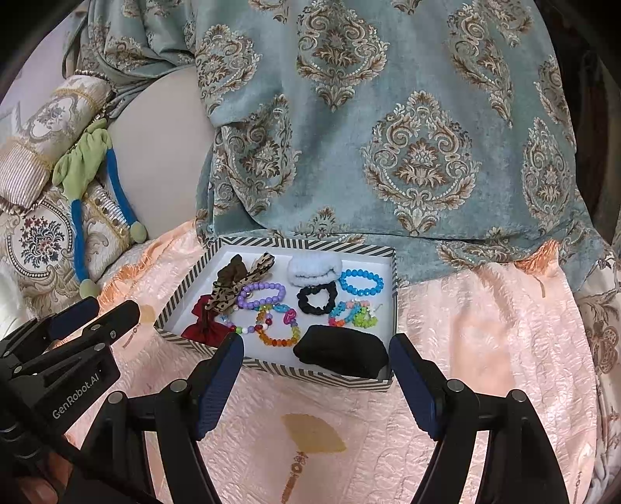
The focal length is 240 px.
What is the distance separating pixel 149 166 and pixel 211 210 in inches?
12.62

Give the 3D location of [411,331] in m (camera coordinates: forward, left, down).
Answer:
(0.284, -0.127, 0.073)

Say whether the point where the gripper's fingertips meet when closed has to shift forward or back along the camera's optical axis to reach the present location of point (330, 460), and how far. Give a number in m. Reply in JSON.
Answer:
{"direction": "forward", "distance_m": 0.054}

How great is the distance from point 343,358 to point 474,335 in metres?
0.186

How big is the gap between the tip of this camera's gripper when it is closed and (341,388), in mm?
152

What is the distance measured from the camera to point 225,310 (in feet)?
1.126

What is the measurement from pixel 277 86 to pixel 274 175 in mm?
198

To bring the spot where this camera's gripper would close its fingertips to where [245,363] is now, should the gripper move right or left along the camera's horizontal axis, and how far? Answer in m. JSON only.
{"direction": "left", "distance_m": 0.081}

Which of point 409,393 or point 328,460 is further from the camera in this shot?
point 328,460

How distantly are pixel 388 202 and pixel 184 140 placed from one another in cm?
50.9

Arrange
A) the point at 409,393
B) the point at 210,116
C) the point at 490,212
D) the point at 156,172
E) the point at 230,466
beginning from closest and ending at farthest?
the point at 409,393 < the point at 230,466 < the point at 490,212 < the point at 210,116 < the point at 156,172

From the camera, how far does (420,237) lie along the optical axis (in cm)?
40.2

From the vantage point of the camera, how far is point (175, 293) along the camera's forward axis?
0.338 m

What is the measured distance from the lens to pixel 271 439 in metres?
0.205

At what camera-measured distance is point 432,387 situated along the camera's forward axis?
0.236 ft

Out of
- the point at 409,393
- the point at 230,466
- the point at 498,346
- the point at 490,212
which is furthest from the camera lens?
the point at 490,212

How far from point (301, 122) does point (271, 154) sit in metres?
0.105

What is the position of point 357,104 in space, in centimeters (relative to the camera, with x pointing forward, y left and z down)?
(34.6, -8.0, -30.9)

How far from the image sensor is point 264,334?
31.0 cm

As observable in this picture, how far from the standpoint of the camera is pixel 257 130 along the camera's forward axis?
1.261ft

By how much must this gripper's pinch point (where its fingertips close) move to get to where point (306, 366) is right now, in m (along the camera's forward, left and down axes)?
(0.141, 0.009, 0.073)

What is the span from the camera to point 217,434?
8.18 inches

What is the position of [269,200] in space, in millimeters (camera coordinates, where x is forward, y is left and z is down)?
(471, 88, -154)

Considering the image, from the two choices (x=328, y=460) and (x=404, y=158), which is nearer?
(x=328, y=460)

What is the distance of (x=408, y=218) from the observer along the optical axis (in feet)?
1.275

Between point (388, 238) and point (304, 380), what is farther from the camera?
point (388, 238)

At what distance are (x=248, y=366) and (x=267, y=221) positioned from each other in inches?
11.95
